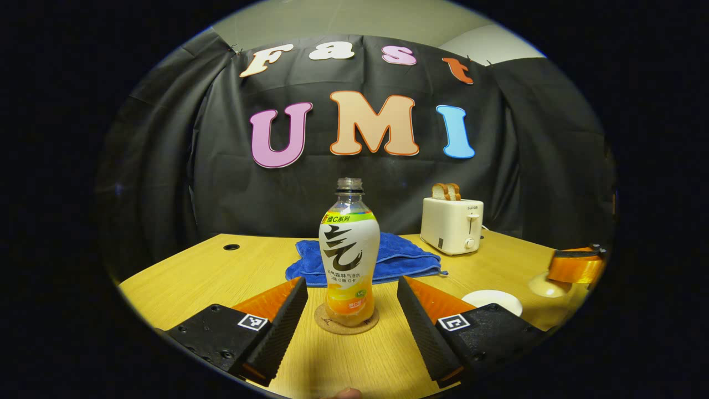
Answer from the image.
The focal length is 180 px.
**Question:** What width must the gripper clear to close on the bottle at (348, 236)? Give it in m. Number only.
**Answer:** 0.050

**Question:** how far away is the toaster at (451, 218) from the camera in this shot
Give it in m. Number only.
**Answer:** 0.386

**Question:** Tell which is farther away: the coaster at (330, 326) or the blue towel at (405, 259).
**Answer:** blue towel

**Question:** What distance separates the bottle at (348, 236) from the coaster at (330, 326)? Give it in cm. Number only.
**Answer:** 14.6

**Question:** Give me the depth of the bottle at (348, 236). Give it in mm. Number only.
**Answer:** 137

